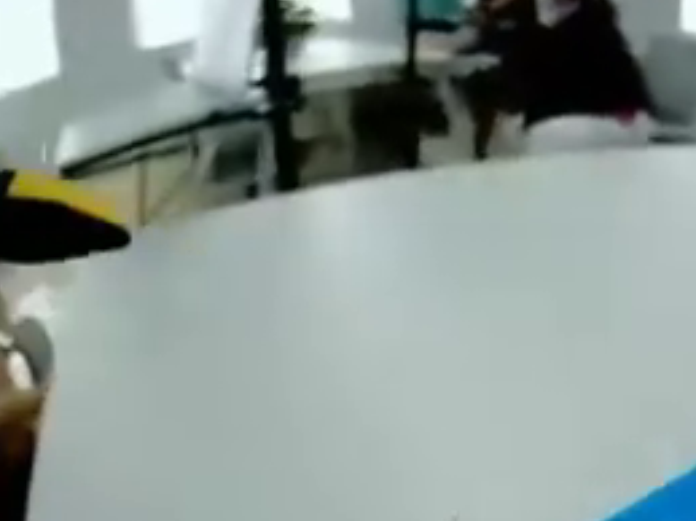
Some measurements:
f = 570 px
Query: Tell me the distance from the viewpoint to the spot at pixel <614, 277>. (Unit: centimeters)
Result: 44.5 cm
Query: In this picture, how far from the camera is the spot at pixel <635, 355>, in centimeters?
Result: 34.6 cm
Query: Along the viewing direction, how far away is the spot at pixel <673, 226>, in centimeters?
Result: 53.4 cm
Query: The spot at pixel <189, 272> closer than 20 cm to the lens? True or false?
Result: False
